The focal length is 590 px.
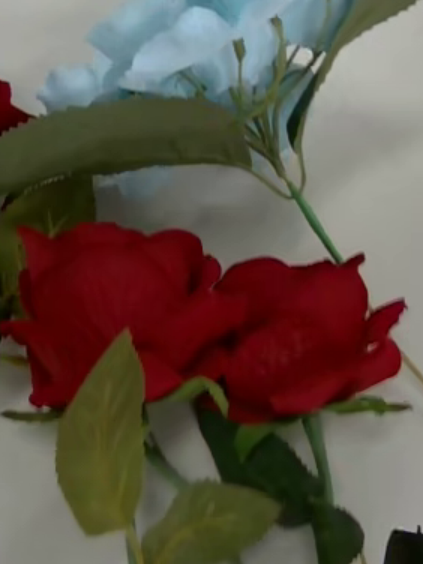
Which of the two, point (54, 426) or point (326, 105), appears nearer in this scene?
point (54, 426)

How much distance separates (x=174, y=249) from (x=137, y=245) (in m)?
0.014

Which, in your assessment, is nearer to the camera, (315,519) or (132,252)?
(132,252)

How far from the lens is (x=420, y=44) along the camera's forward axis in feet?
1.244

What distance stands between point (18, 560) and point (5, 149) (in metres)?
0.153

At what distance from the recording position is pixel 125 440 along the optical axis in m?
0.194

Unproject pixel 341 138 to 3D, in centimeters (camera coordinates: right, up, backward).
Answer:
(7.3, 8.1, -33.4)

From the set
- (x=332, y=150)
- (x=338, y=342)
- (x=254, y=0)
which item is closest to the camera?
(x=254, y=0)

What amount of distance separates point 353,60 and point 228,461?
9.73 inches

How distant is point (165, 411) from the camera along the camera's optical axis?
25.8 centimetres

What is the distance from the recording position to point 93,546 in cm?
23.3

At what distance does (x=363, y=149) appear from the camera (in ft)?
1.108

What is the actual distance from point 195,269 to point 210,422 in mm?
72

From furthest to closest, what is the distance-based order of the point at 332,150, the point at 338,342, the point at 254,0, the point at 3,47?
the point at 332,150 → the point at 3,47 → the point at 338,342 → the point at 254,0

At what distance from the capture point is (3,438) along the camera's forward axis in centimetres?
23.1

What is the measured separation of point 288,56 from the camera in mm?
224

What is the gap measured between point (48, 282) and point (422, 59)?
0.975 feet

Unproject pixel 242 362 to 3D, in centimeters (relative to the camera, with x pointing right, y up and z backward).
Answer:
(1.2, -3.1, -22.8)

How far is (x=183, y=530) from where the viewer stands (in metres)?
0.200

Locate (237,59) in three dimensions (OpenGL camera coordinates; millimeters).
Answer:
(9, 77, -201)

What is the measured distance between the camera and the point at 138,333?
0.640ft

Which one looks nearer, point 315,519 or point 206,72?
point 206,72

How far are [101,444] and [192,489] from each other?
0.038 meters
